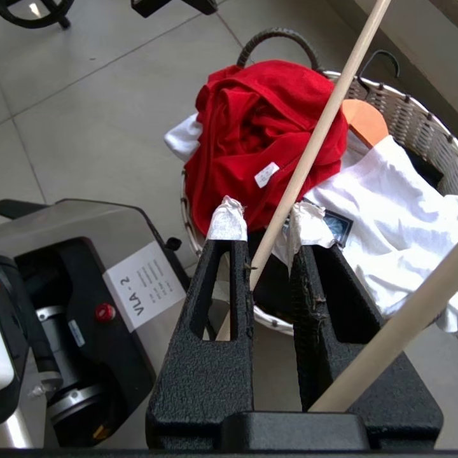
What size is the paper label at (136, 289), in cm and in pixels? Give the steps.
Real size ≈ 9.6 cm
Endpoints: (115, 302), (171, 268)
Size in pixels = √((171 - 115)² + (302 - 268)²) = 66 px
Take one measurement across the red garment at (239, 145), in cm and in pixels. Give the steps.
Real size ≈ 22.6 cm
Endpoints: (199, 230), (280, 61)
Size in pixels = √((280 - 199)² + (230 - 61)²) = 187 px
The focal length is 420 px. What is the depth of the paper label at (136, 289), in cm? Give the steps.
Distance = focal length × real size / size in pixels = 420 × 9.6 / 66 = 61.1 cm
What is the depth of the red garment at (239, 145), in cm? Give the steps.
Distance = focal length × real size / size in pixels = 420 × 22.6 / 187 = 50.8 cm
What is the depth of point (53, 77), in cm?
109.9
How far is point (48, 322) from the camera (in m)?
0.678
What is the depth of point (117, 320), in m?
0.597
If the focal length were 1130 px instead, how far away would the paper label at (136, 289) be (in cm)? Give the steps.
Distance = focal length × real size / size in pixels = 1130 × 9.6 / 66 = 164.4 cm
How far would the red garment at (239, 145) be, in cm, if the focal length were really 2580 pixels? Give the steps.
Distance = focal length × real size / size in pixels = 2580 × 22.6 / 187 = 311.8 cm
